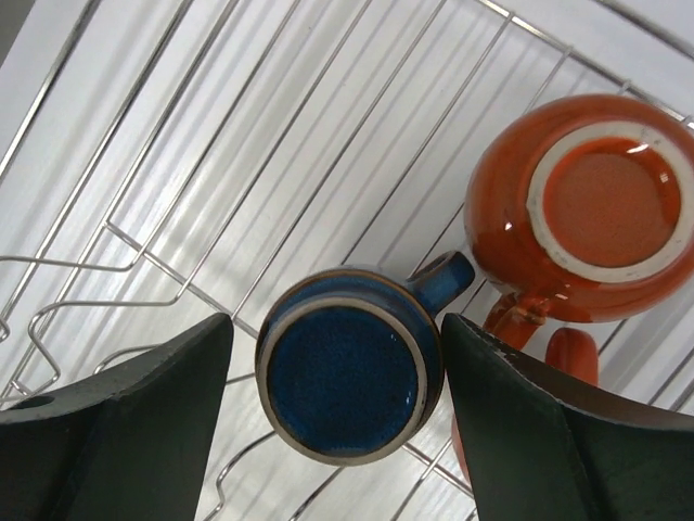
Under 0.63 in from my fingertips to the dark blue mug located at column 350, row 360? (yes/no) no
